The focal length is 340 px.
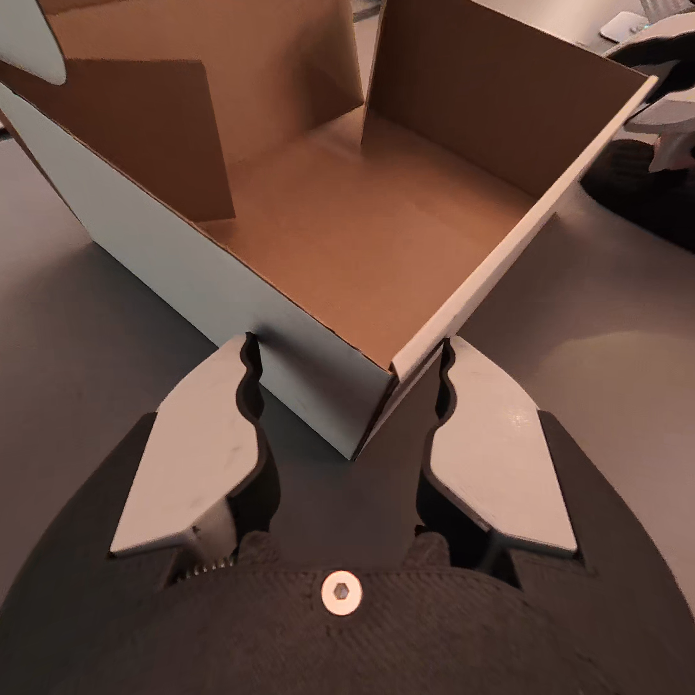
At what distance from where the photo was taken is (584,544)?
5.8 cm

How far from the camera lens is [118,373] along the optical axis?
190mm

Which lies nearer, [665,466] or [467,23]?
[665,466]

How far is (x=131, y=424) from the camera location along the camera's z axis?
0.176 metres

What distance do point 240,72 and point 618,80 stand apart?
27.3 cm

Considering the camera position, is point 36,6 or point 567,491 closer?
point 567,491

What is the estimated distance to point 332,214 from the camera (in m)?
0.275

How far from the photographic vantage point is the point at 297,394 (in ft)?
0.531

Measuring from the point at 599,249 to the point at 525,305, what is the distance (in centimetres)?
11.2

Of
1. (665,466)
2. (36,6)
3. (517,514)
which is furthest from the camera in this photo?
(665,466)

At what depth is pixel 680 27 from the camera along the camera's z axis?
0.235 metres

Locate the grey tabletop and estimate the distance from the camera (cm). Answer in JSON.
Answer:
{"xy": [37, 348], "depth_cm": 19.2}

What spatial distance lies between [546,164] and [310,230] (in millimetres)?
221

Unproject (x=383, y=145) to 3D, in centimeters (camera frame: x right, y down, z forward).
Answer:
(3.5, -19.7, 33.6)

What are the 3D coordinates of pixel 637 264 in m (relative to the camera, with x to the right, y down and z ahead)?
(0.252, -0.072, 0.292)

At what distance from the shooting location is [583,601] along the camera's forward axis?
1.99 inches

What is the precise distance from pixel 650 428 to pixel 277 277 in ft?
0.859

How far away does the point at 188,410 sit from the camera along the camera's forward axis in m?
0.089
